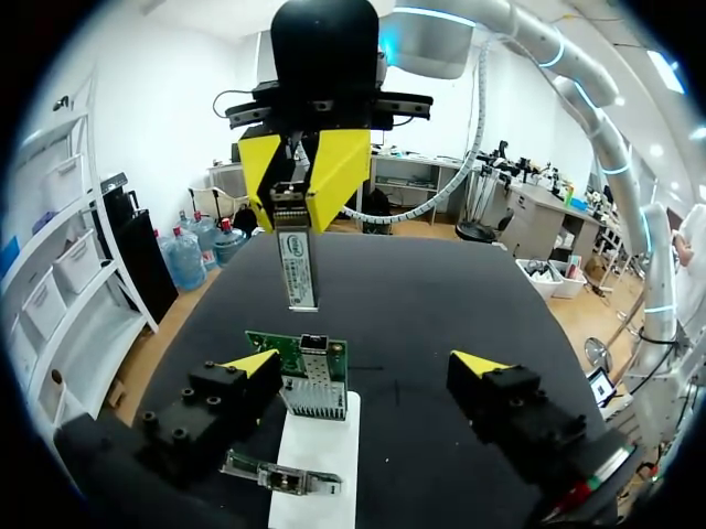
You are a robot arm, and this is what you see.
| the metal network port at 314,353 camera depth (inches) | 5.0 |
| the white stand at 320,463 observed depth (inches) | 6.6 |
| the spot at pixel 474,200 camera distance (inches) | 88.4 |
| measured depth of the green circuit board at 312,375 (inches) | 5.6 |
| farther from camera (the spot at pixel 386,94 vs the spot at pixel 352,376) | spot at pixel 352,376 |
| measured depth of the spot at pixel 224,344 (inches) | 11.1 |
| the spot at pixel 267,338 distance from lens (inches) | 5.3 |
